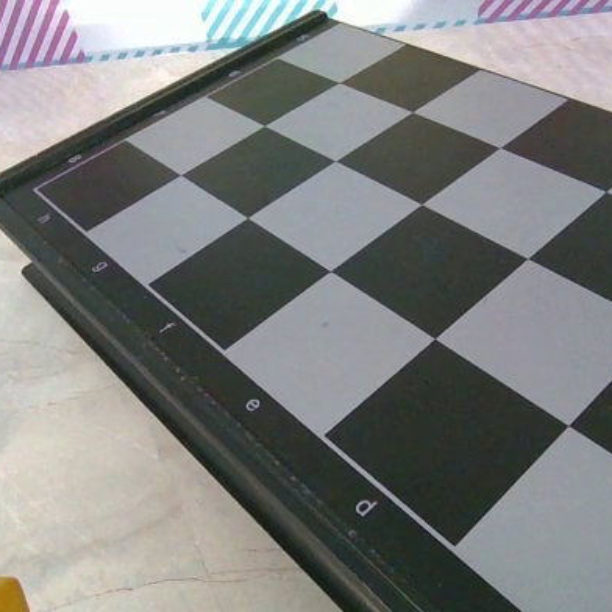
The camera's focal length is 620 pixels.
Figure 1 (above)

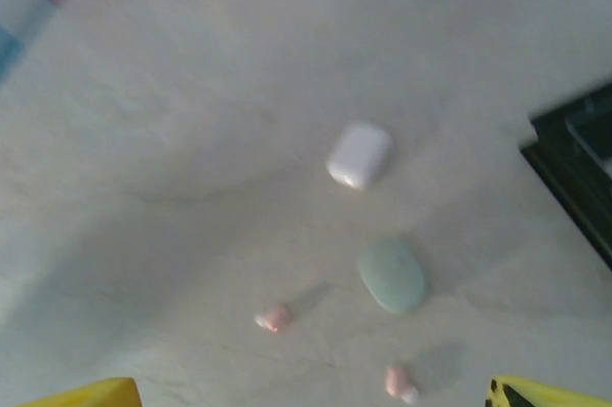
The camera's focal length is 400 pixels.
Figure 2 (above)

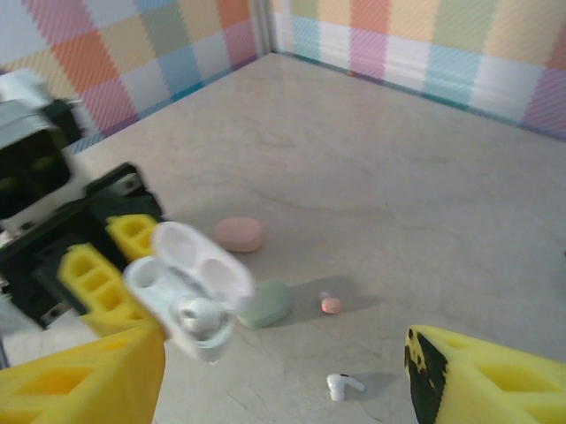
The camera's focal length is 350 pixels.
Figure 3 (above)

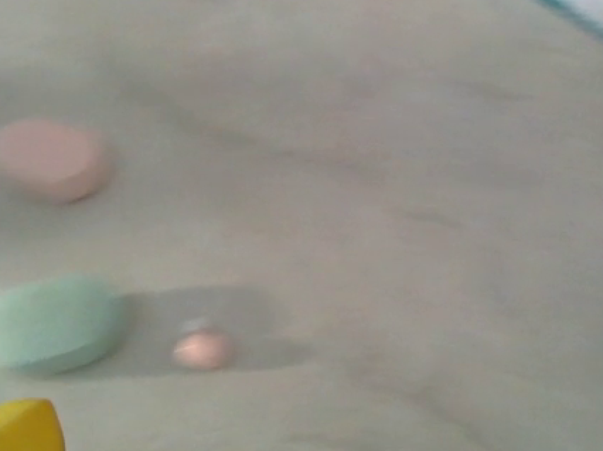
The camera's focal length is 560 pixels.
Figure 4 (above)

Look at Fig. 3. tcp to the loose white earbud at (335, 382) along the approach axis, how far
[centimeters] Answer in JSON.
{"answer_cm": 14.0}
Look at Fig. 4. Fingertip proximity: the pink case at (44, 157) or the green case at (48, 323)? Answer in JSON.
{"answer": "green case"}
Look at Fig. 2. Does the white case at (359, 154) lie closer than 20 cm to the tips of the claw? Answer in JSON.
{"answer": false}
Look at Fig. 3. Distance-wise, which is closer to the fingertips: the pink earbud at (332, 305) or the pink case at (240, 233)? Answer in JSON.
{"answer": "pink earbud"}
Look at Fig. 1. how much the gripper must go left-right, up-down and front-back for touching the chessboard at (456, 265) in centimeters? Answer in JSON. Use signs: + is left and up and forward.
{"left_cm": -3.6, "up_cm": 2.3, "forward_cm": 10.4}
